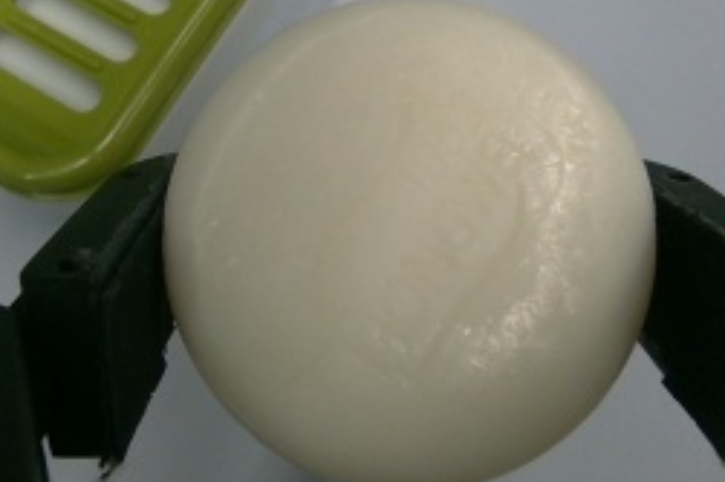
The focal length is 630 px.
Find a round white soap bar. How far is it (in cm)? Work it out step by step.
Pixel: (411, 249)
Opposite edges: (166, 243), (651, 243)
Apparent span = 651 - 166 = 485 px
Actual span ≈ 6.0 cm
Depth = focal length × actual span / apparent span = 630 × 6.0 / 485 = 7.8 cm
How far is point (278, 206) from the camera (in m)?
0.075
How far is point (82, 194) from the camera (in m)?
0.144
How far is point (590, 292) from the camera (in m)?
0.072
